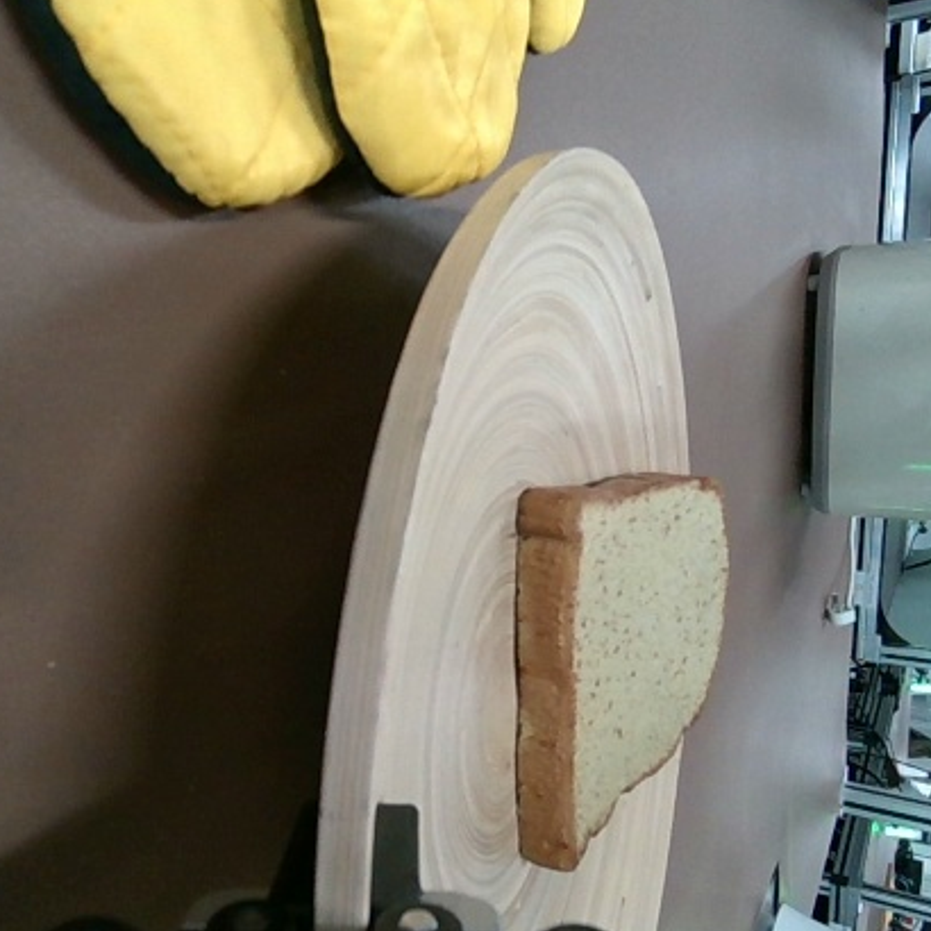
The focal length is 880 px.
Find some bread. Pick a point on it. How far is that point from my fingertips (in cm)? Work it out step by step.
Where the fingertips would meet: at (356, 855), depth: about 16.4 cm
Bread: at (618, 557), depth: about 26.6 cm
Forward = object depth - fingertip depth = 26.6 - 16.4 = 10.2 cm
Right of the fingertips: about 7.3 cm
Down from the fingertips: about -5.2 cm
Straight-line distance = sqrt(forward^2 + right^2 + down^2) = sqrt(10.2^2 + 7.3^2 + (-5.2)^2) = 13.6 cm
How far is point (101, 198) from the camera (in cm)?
14.8
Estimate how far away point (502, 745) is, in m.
0.254
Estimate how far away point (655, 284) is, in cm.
28.2
